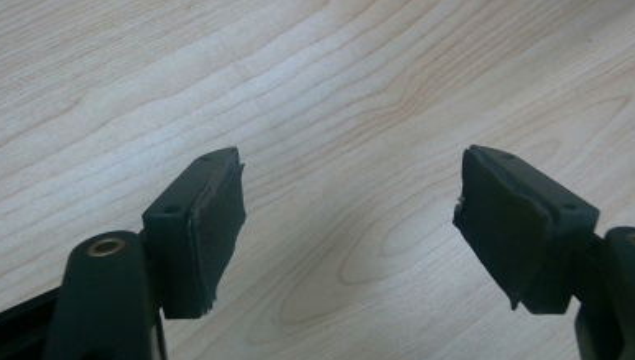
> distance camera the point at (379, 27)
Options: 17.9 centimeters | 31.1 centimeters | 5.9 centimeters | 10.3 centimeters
17.9 centimeters
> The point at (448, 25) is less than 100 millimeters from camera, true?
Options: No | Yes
No
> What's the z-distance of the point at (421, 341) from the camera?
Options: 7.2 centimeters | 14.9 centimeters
14.9 centimeters
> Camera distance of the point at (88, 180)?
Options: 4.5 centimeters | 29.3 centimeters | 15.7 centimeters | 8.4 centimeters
15.7 centimeters
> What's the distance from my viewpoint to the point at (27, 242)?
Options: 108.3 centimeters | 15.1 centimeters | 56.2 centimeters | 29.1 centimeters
15.1 centimeters
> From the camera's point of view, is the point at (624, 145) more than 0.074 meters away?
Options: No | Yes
Yes
